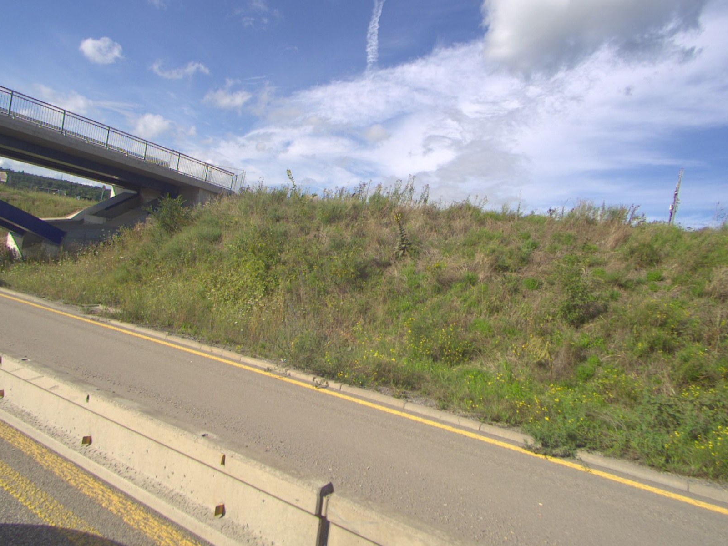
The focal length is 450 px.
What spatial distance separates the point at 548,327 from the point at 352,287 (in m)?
4.92

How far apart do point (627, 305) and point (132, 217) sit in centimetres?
3130

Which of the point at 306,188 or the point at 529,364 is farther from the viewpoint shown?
the point at 306,188

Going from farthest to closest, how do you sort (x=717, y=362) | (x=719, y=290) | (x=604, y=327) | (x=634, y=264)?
(x=634, y=264) → (x=719, y=290) → (x=604, y=327) → (x=717, y=362)

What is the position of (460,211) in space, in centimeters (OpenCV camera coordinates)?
(332, -203, 1576)

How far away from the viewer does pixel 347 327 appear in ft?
34.1

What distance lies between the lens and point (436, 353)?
8.54 m

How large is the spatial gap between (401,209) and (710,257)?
8950mm

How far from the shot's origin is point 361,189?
60.8 feet

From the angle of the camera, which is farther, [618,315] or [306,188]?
[306,188]

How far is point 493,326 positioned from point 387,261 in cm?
452

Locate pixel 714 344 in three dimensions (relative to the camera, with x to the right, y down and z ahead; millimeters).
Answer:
(5433, 1070, 7125)

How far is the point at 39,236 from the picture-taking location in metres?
27.8

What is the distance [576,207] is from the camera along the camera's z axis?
13.9 meters

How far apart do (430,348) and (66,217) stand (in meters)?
37.1

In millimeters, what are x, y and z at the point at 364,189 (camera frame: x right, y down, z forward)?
(7, -3295, 18500)

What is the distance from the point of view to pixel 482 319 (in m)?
9.82

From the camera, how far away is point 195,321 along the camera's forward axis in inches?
388

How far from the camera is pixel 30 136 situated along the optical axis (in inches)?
928

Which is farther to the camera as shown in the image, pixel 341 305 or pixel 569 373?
pixel 341 305

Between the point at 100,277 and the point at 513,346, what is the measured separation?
42.0 ft

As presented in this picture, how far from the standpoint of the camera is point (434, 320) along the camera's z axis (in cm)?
952

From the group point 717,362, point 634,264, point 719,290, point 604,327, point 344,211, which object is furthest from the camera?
point 344,211
